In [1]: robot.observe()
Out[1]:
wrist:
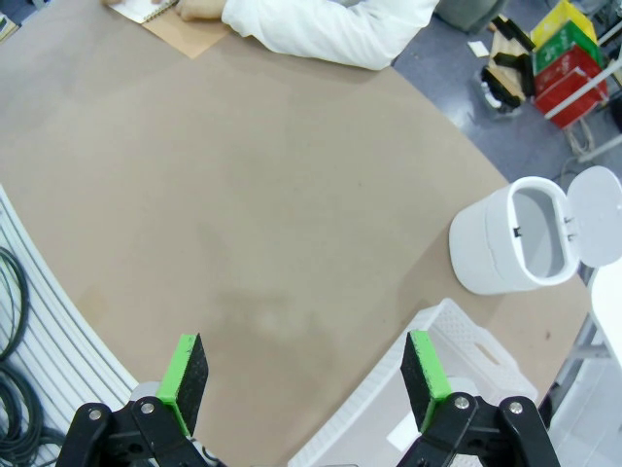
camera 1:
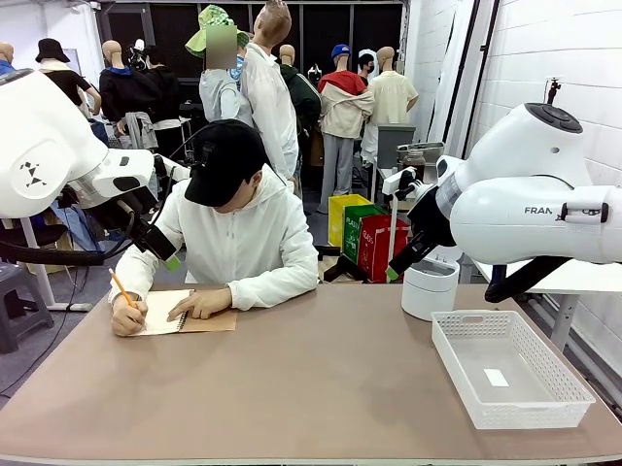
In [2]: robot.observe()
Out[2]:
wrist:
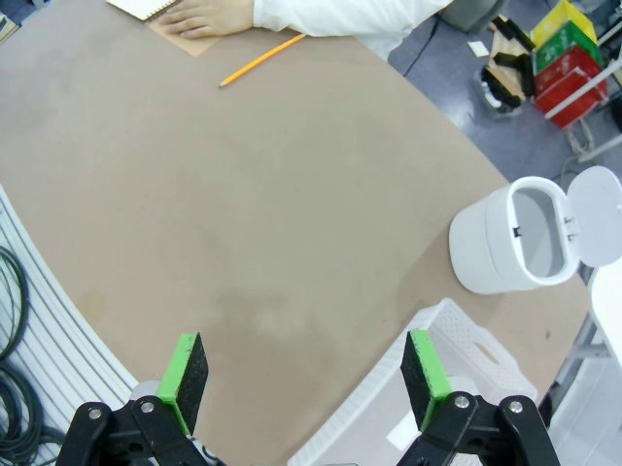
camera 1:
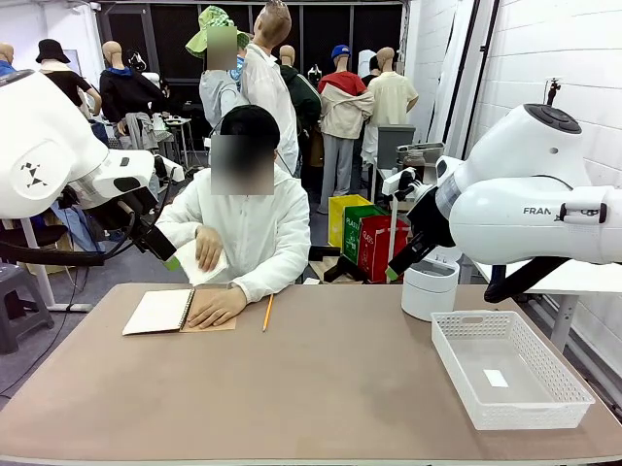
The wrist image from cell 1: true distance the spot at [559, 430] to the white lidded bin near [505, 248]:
1626 mm
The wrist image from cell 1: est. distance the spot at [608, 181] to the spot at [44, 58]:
860 mm
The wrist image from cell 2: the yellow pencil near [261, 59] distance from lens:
488 mm
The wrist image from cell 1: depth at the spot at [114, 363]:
488 mm
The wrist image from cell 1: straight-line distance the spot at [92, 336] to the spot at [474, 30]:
2369 mm
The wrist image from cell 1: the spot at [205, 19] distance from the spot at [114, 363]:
588 mm
